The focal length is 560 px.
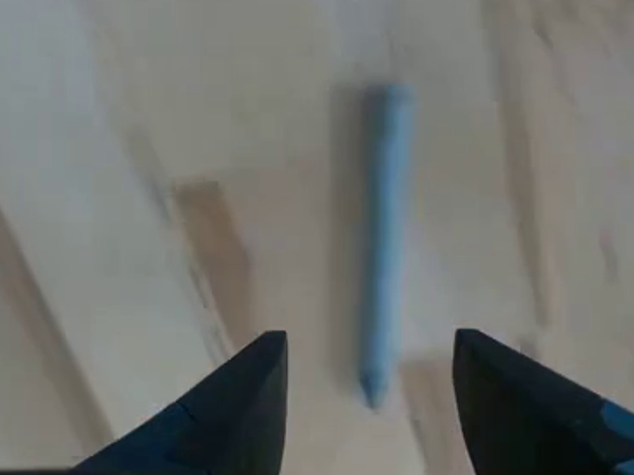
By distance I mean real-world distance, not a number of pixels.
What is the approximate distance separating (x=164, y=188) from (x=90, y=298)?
0.128ft

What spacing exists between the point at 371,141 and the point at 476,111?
26 mm

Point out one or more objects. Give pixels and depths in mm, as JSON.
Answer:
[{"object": "short grey crayon", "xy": [381, 212], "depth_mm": 141}]

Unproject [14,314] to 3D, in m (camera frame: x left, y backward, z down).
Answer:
(0.083, -0.154, 0.021)

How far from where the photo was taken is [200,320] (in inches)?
6.05

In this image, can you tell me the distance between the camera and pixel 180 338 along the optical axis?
15.6 cm

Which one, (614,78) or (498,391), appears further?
(614,78)

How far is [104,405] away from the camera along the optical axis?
0.165 m

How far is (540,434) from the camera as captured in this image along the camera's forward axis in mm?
71

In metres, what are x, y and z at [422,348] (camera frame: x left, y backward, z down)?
(-0.030, -0.156, 0.031)

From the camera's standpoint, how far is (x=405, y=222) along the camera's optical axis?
0.468 ft

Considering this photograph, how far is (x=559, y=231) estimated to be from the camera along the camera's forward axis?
0.468 ft

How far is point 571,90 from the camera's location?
130 millimetres

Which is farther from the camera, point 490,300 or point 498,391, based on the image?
point 490,300

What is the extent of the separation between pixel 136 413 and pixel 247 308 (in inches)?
1.97

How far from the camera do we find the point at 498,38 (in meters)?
0.126

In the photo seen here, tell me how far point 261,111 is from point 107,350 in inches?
3.19

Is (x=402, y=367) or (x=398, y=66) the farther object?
(x=402, y=367)
